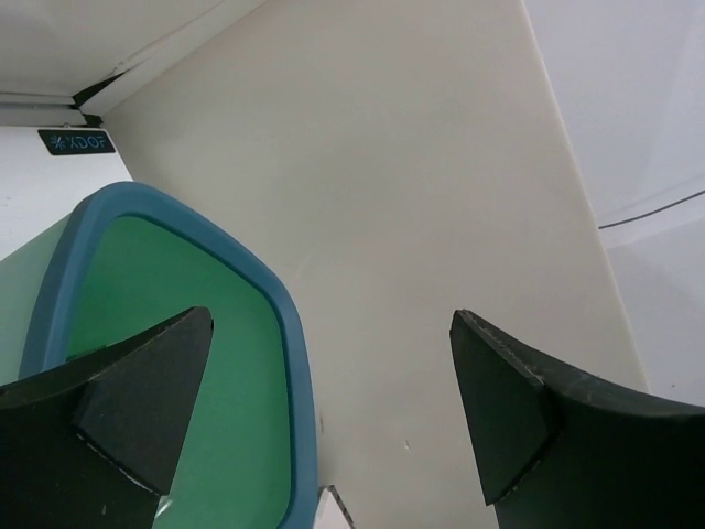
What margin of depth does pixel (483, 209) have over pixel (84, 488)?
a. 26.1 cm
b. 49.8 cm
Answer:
b.
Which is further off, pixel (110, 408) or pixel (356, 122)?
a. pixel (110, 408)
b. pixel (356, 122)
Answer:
b.
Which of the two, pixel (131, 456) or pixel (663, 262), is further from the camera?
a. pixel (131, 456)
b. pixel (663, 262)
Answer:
b.
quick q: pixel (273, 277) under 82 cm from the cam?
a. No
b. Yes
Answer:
b.
